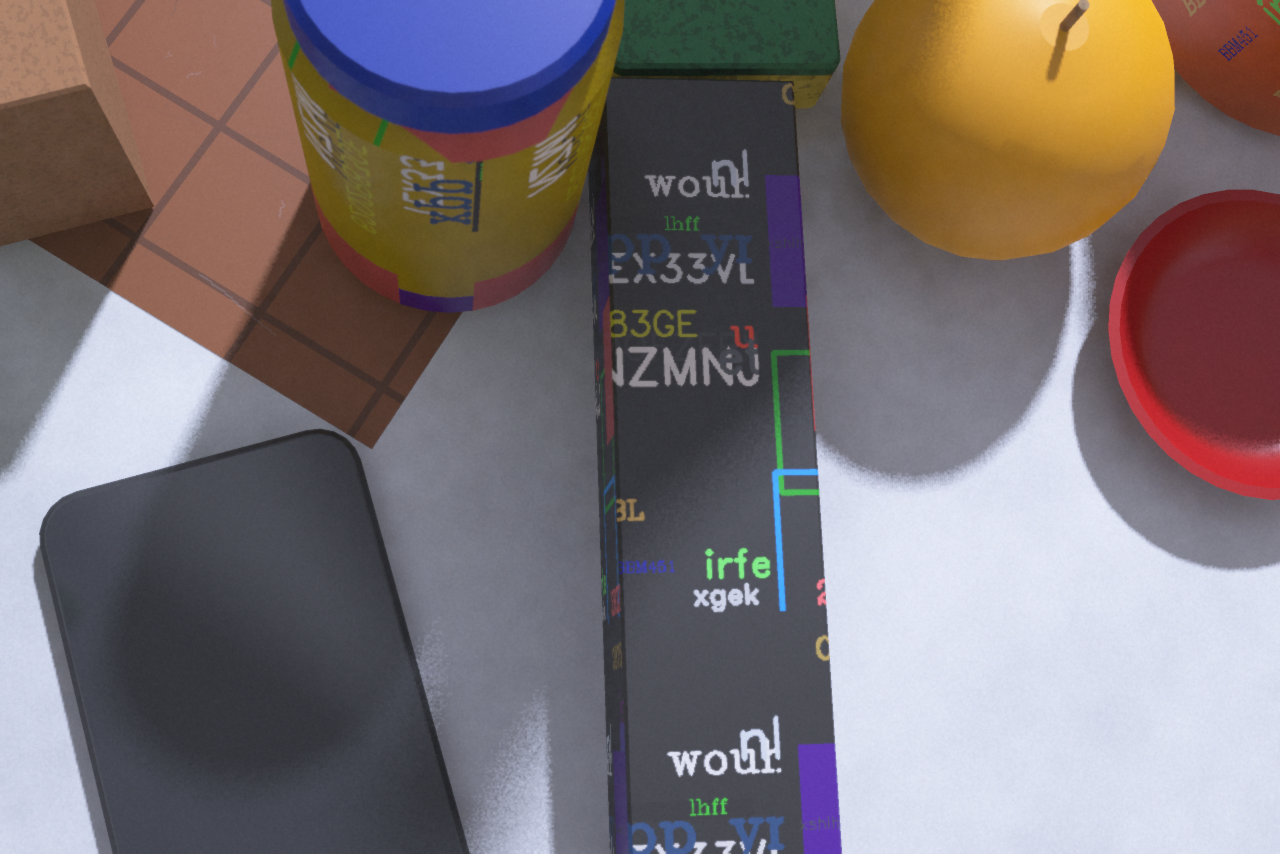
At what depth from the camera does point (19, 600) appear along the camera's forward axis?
0.342m

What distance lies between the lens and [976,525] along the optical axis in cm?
37.6

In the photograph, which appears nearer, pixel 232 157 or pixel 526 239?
pixel 526 239

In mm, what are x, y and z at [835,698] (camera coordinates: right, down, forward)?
(48, 67, 362)

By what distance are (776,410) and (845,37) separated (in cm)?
12.3

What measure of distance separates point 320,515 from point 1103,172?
19.7cm

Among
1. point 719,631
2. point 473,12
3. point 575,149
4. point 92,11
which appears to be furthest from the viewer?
point 92,11

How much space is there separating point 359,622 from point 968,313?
6.90 inches

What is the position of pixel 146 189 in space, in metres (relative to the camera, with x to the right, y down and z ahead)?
(-0.119, -0.058, 0.357)

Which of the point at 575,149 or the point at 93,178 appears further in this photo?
the point at 93,178

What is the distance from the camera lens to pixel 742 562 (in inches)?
12.89

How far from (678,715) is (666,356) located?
0.263 feet

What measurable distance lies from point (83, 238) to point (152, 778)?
0.132 metres

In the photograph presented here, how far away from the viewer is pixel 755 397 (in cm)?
33.6

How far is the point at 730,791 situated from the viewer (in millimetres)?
317

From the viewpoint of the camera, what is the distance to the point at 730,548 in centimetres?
32.8

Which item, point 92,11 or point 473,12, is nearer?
point 473,12

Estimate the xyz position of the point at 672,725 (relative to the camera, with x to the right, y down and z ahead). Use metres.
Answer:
(0.007, 0.064, 0.318)

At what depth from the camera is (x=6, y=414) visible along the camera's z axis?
1.151ft

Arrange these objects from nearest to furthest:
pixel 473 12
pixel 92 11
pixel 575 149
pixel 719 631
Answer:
1. pixel 473 12
2. pixel 575 149
3. pixel 719 631
4. pixel 92 11

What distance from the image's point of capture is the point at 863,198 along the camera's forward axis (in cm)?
39.1

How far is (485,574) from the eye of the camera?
0.358m

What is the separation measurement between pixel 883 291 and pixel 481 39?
6.45 inches
